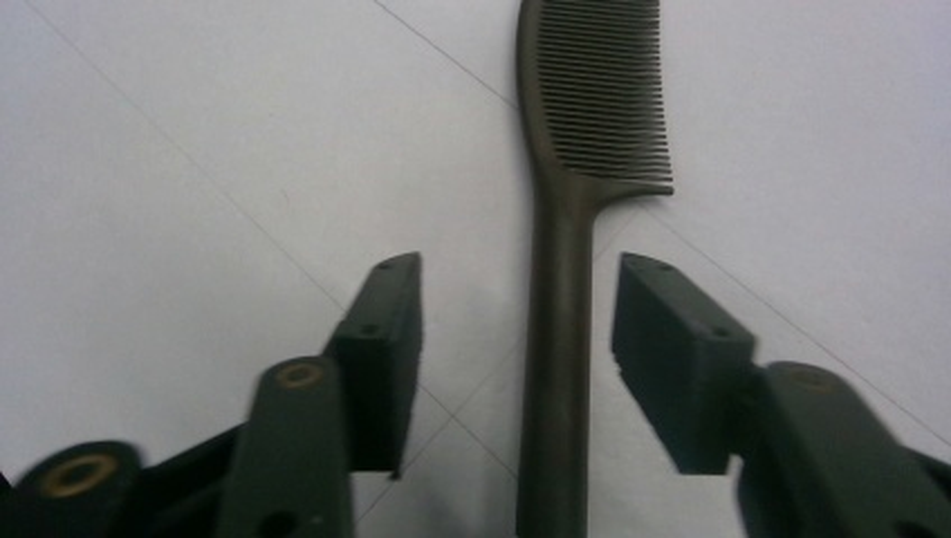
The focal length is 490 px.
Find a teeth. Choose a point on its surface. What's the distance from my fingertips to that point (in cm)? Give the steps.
Where the fingertips would meet: at (513, 297), depth ≈ 11.2 cm
Teeth: at (599, 36), depth ≈ 17.6 cm
Forward = object depth - fingertip depth = 17.6 - 11.2 = 6.4 cm
Right of the fingertips ≈ 3.6 cm
Down from the fingertips ≈ -9.0 cm
Straight-line distance = √(forward² + right² + down²) = √(6.4² + 3.6² + (-9.0)²) = 11.6 cm
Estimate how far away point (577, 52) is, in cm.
17.3
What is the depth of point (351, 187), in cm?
16.9
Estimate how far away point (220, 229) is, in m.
0.17
